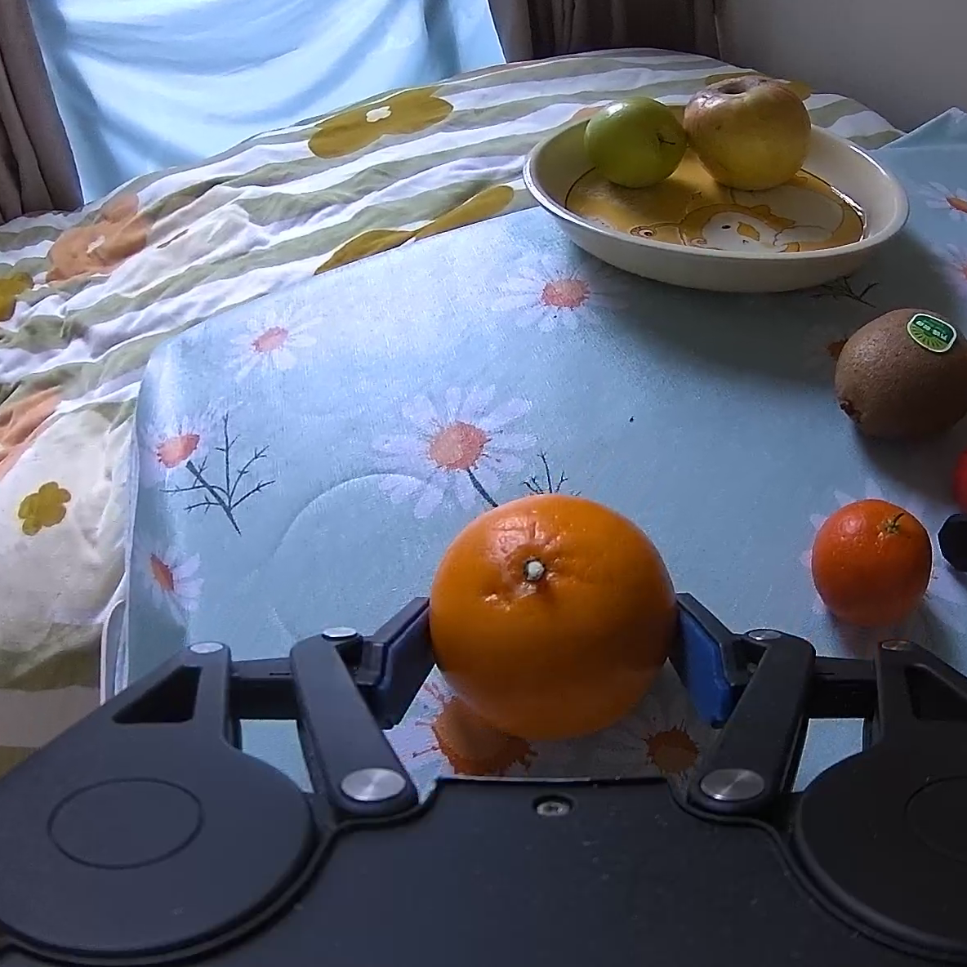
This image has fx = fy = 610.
If a line-scan sensor read this frame column by column starting from the left edge, which would it capture first, the large orange @ (551, 596) or the kiwi?
the large orange
If a plate must go to the right of both the kiwi and the large orange @ (551, 596) in the image, which one must it go beside, the kiwi or the large orange @ (551, 596)?
the kiwi
Suppose one were moved onto the camera's line of sight to the other, both keeping their distances. Which of the large orange @ (551, 596) or the green apple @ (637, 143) would do the blocking?
the large orange
Stitching this image onto the left end of a panorama, would the green apple sit nearer the stitch line than the far edge?
yes
If someone wrongly assumed the large orange @ (551, 596) and the kiwi were equally far from the camera, would they underestimate or overestimate how big the kiwi is compared with the large orange @ (551, 596)?
underestimate
If a loop walks image rows from top to bottom, which of the large orange @ (551, 596) or the green apple does it hit first?
the green apple
